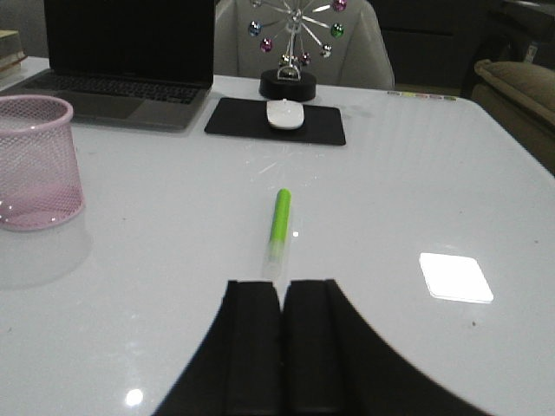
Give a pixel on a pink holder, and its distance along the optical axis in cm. (34,162), 37cm
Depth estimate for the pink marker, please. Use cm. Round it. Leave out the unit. Pink marker not found.
